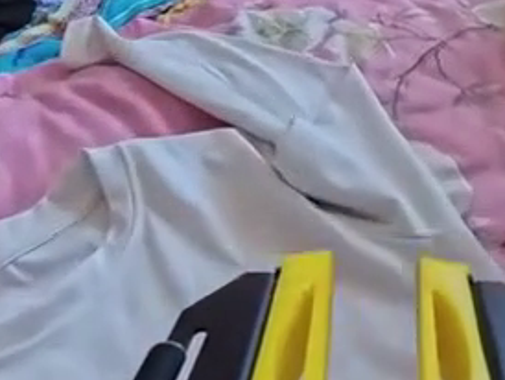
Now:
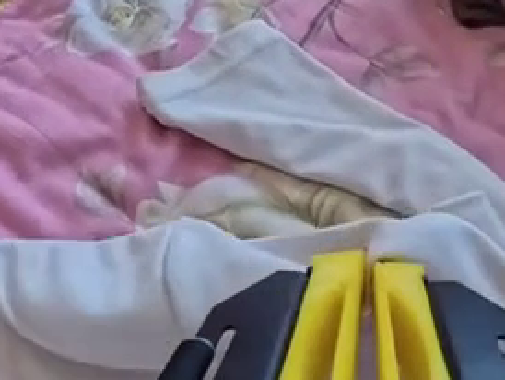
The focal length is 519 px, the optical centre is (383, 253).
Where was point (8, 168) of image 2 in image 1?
[166, 118]
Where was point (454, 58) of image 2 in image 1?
out of view
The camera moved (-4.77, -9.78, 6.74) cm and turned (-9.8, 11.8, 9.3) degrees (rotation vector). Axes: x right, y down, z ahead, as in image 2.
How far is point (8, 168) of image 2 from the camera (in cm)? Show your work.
Same point in image 1: (166, 118)
Lens distortion: too large to triangulate
Depth: about 31.9 cm
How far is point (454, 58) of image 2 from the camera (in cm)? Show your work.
Same point in image 1: out of view, so can't triangulate
Depth: about 45.3 cm
